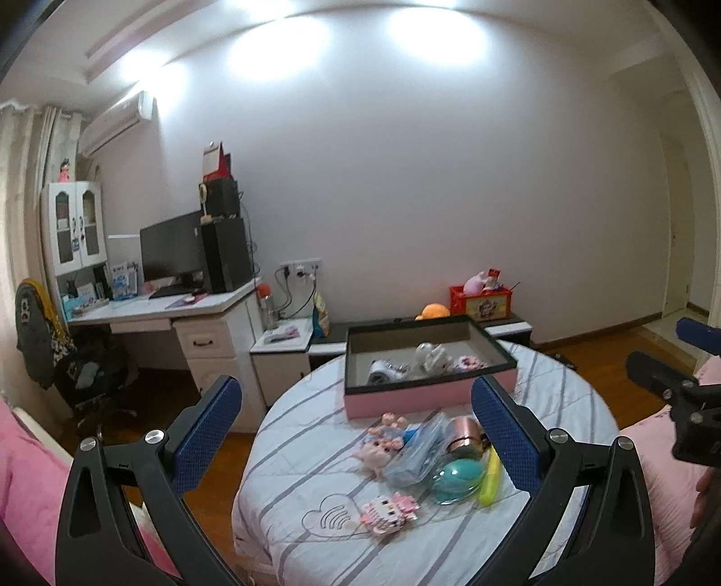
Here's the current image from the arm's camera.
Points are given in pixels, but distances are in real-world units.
point (431,510) ↔ point (310,172) distance: 1.55 metres
direct distance point (359,284)–point (528,157): 1.38 metres
point (375,354) depth estimate: 0.58 metres
point (431,510) depth (from camera): 0.22 metres
camera depth of point (209,300): 1.15 metres
